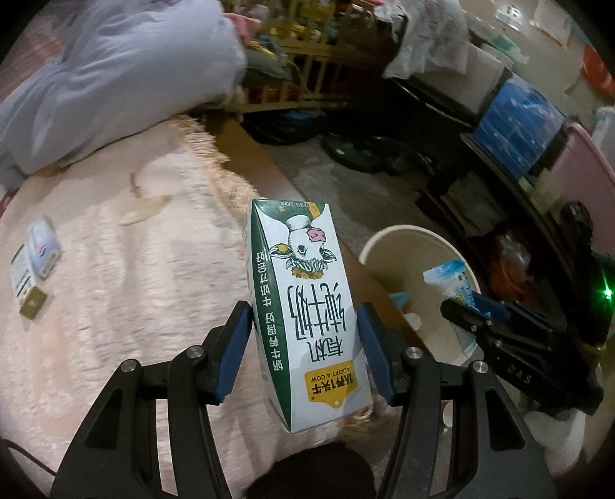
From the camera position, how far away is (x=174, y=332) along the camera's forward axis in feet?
0.52

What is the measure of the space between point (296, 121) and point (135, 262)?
101.9 cm

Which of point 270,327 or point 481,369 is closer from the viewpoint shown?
point 481,369

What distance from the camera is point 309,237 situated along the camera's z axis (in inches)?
4.77

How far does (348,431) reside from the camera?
0.16m

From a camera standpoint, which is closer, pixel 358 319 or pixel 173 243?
pixel 358 319

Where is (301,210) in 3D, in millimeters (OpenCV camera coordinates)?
(-2, -21, 125)

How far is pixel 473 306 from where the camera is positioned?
0.15m

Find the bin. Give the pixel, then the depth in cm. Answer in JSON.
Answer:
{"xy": [384, 246], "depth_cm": 40.3}

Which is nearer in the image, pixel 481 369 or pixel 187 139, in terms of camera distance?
pixel 481 369

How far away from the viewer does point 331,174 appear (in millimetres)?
1033

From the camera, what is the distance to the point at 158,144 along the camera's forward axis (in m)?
0.26

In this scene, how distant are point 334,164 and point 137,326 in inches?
42.69

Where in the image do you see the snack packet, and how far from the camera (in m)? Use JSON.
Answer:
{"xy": [456, 280], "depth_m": 0.165}

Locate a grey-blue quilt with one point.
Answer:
(108, 77)

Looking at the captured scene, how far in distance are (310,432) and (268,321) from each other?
0.395 ft

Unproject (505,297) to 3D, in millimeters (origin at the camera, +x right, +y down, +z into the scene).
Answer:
(835, 196, 705)

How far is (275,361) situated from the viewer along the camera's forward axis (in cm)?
9.6

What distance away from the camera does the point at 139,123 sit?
0.782ft

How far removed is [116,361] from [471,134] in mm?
1135

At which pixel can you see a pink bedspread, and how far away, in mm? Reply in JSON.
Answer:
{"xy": [115, 269], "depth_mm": 184}
